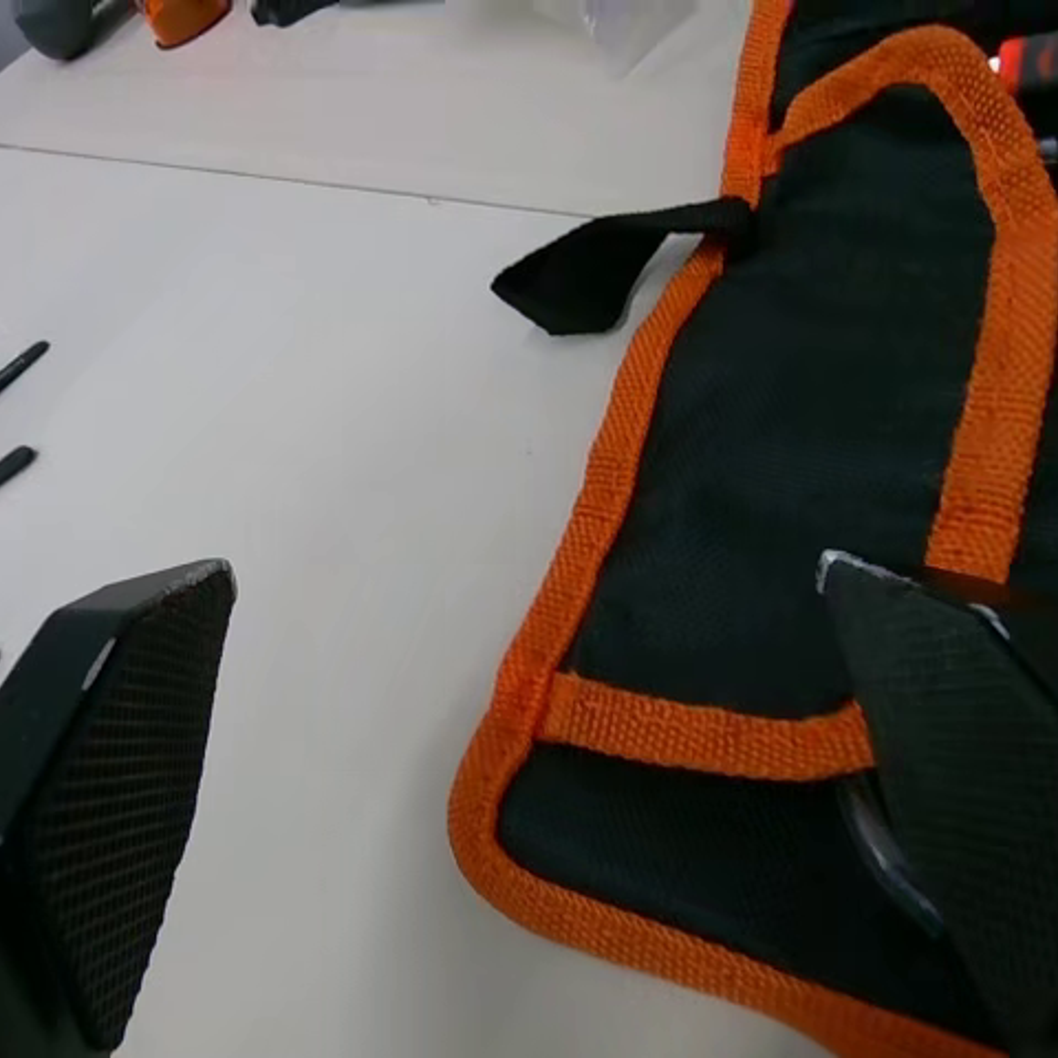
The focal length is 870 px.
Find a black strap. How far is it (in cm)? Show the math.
Position in the image: (569, 285)
Edge pixels: (524, 316), (739, 199)
Size in the image = sqrt((739 - 524)^2 + (316 - 199)^2) = 245 px
Real size: about 5.0 cm
Distance from the camera = focal length * real size / size in the image = 870 * 5.0 / 245 = 17.8 cm
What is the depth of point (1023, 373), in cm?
12.3
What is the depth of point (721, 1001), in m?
0.104
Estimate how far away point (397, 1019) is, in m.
0.117
